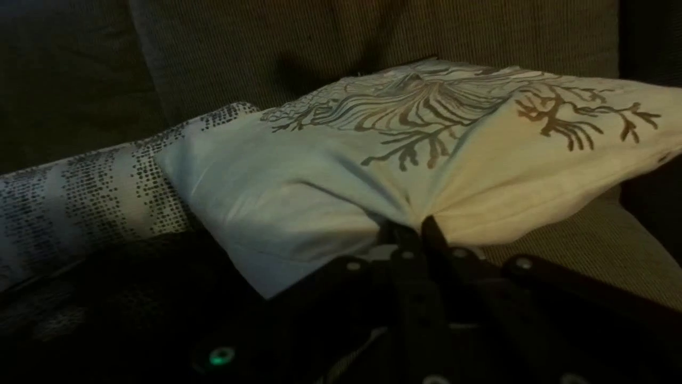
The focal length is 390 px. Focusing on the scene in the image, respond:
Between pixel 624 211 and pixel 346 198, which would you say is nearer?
pixel 346 198

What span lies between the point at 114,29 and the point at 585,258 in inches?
33.89

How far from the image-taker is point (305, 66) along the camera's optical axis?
0.687 meters

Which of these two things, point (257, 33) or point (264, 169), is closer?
point (264, 169)

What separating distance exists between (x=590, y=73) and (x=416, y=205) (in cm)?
70.8

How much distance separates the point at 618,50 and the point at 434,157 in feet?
2.367

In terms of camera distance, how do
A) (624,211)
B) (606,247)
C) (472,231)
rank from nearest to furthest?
(472,231), (606,247), (624,211)

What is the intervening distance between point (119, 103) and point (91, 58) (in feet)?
0.292

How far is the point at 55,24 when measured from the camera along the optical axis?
0.704 metres

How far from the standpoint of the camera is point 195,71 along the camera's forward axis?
0.697m

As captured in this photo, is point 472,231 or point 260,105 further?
point 260,105

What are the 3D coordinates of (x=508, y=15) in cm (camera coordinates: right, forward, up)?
(28.0, 66.5, 30.4)

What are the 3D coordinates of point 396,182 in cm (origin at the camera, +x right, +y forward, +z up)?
(2.1, 15.4, 0.5)

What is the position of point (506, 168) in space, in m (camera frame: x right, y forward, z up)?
(0.066, 0.158, 0.010)

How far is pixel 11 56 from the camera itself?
28.39 inches

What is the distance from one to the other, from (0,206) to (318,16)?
60.4cm

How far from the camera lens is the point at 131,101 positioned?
73.9 cm

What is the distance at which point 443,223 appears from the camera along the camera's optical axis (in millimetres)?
153

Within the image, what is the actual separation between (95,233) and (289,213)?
0.578 metres

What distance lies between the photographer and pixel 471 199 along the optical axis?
6.18 inches

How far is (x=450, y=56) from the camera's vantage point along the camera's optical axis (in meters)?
0.684

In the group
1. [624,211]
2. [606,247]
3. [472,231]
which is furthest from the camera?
[624,211]

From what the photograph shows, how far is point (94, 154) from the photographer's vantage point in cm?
63.5
